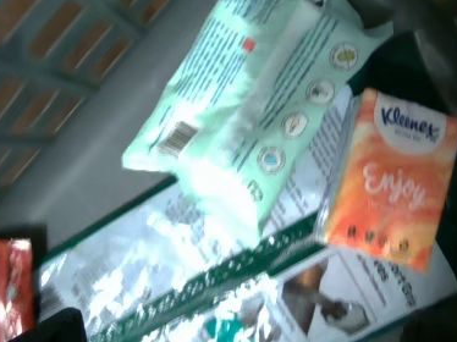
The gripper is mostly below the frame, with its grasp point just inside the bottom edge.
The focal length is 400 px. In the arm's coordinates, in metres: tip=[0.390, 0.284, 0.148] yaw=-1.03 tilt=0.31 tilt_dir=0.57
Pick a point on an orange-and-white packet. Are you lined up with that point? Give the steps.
Orange-and-white packet: at (379, 214)
Where the gripper would land: (240, 230)
Offset right in the picture ≈ 0.062 m
Offset up in the picture ≈ 0.012 m
Picture right, in the arm's axes = (cos(yaw), sin(yaw)) = (cos(-1.03), sin(-1.03)) = (0.515, -0.857)
Picture up, in the arm's axes = (-sin(yaw), cos(yaw)) = (0.857, 0.515)
Move = offset right × picture right + offset up × picture up = 0.062 × (0.515, -0.857) + 0.012 × (0.857, 0.515) = (0.042, -0.047) m
New position = tip + move = (0.390, 0.284) + (0.042, -0.047) = (0.432, 0.237) m
Distance to move = √(0.042² + (-0.047)²) = 0.063 m
Lined up (within 0.02 m)? 0.063 ≥ 0.02, so no
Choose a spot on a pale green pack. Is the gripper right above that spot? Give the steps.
Pale green pack: at (279, 51)
Where the gripper would land: (240, 230)
Offset right in the picture ≈ 0.017 m
Offset up in the picture ≈ 0.083 m
Picture right, in the arm's axes = (cos(yaw), sin(yaw)) = (cos(-1.03), sin(-1.03)) = (0.515, -0.857)
Picture up, in the arm's axes = (-sin(yaw), cos(yaw)) = (0.857, 0.515)
Move = offset right × picture right + offset up × picture up = 0.017 × (0.515, -0.857) + 0.083 × (0.857, 0.515) = (0.080, 0.028) m
New position = tip + move = (0.390, 0.284) + (0.080, 0.028) = (0.470, 0.312) m
Distance to move = √(0.080² + 0.028²) = 0.085 m
Lined up (within 0.02 m)? 0.085 ≥ 0.02, so no
